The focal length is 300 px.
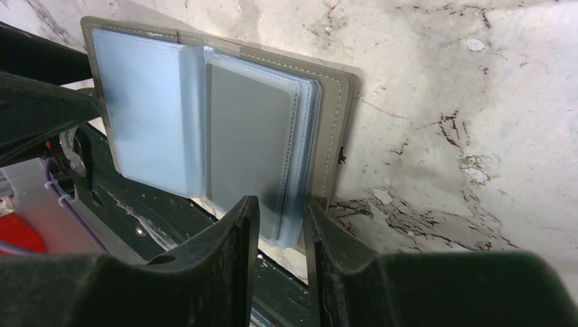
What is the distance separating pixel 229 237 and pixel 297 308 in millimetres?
133

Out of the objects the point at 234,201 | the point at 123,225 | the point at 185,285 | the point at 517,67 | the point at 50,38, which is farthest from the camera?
the point at 123,225

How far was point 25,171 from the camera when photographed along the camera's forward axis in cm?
47.2

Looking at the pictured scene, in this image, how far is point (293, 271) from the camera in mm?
187

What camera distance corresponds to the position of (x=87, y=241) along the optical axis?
0.415 meters

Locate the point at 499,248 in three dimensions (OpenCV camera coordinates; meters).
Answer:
(0.080, 0.032, 0.112)

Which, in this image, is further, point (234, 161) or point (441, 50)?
point (234, 161)

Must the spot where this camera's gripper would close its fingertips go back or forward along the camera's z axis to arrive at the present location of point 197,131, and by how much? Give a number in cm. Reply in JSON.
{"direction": "forward", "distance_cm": 2.1}

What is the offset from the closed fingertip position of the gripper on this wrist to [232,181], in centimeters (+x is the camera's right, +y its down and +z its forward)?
(-2.8, -1.0, 2.1)

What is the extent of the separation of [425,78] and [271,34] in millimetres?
69

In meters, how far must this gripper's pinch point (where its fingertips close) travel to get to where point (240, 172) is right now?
0.030

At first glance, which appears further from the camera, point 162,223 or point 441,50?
point 162,223

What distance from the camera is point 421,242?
0.424ft

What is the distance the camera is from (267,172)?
151 millimetres

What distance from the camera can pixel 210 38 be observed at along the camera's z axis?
0.497ft

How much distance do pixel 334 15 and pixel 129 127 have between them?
136mm

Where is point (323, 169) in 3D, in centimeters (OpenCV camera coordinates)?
(1.5, 0.2, 13.6)

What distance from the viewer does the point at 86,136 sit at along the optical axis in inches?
11.49

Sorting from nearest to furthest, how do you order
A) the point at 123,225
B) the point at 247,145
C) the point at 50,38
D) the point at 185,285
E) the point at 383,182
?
1. the point at 185,285
2. the point at 383,182
3. the point at 247,145
4. the point at 50,38
5. the point at 123,225

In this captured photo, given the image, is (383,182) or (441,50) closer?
(441,50)

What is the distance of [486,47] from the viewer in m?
0.092

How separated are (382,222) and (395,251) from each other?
16mm

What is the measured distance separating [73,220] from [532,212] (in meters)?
0.512

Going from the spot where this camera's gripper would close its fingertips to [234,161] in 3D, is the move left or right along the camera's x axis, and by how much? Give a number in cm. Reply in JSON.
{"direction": "left", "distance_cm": 2.6}

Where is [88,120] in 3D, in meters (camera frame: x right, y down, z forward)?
(-0.116, -0.026, 0.168)

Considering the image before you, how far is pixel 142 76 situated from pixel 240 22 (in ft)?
0.203

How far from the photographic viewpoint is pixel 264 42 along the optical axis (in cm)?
13.7
